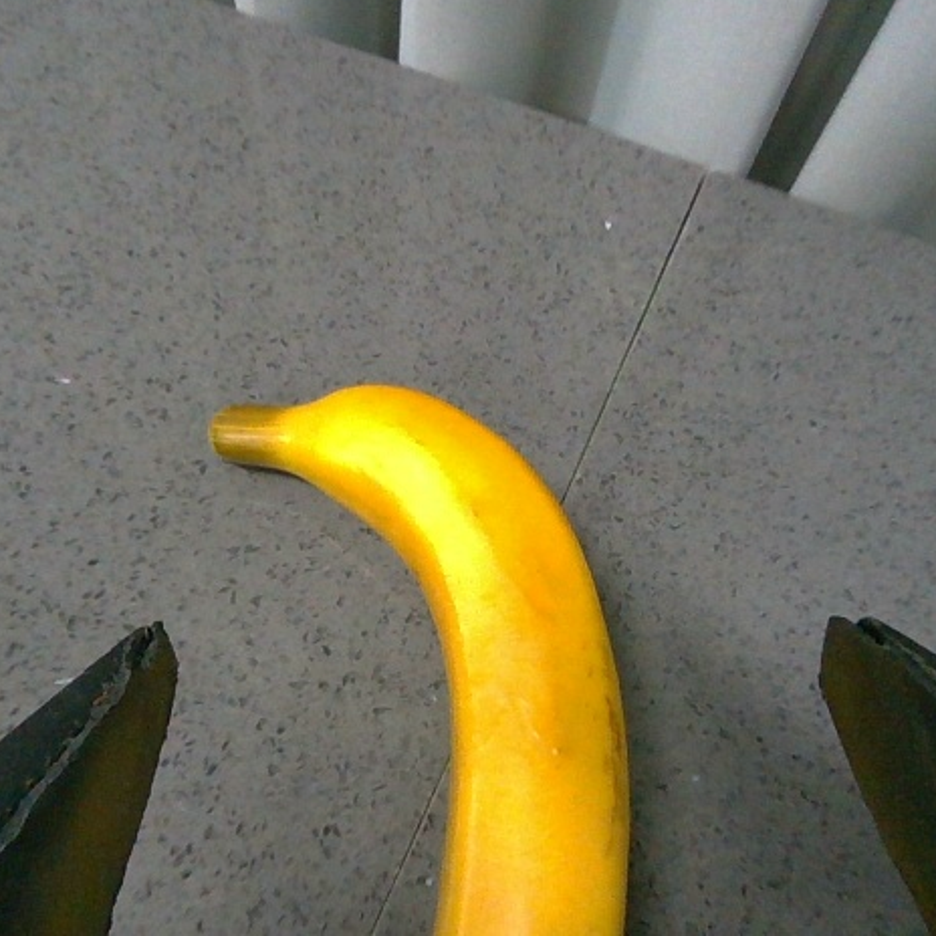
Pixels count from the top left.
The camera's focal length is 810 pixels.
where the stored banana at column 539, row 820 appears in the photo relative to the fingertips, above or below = Below.
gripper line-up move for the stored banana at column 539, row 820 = Right by 0.017 m; down by 0.066 m.
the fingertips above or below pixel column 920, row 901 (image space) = Above.
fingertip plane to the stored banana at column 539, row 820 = 0.022 m.
